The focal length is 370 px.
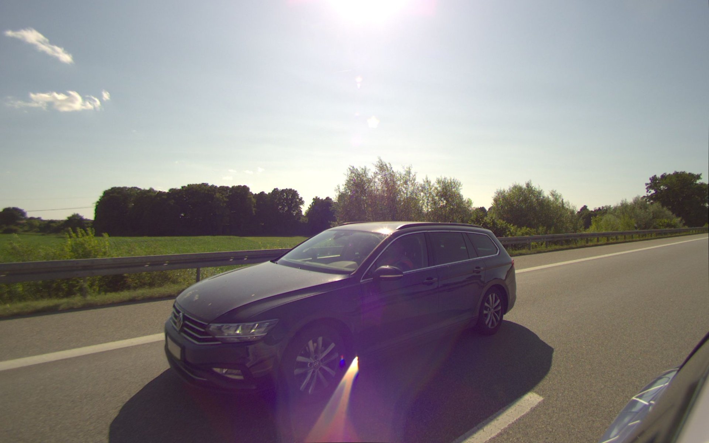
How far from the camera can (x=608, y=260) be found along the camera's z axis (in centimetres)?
1339

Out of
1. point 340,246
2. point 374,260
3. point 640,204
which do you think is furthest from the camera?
point 640,204

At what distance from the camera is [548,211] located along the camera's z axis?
30743mm

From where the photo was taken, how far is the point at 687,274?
392 inches

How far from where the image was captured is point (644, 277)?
9.38 metres

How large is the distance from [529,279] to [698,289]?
3.23 metres

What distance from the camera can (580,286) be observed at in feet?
26.5

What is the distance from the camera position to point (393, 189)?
21.6 meters

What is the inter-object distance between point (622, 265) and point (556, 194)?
26.7 meters

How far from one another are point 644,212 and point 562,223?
92.6ft

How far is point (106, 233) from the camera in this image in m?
10.1

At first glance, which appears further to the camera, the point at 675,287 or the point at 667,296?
the point at 675,287

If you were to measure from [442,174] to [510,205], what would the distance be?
997 cm

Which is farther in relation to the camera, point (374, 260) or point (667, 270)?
point (667, 270)

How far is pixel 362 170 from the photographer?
2123 cm

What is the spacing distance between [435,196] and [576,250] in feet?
30.3

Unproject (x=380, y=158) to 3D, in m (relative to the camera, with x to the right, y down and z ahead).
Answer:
(1.72, -3.18, 20.69)

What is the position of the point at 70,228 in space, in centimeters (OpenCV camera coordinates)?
(-700, 28, 918)

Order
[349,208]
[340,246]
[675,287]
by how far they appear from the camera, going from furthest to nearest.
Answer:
[349,208] > [675,287] > [340,246]

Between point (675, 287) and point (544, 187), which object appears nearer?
point (675, 287)

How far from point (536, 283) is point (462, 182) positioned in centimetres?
1802

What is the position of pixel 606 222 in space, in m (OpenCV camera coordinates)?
(30.25, 0.59, 43.15)

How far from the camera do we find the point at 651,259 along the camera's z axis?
13.8 metres
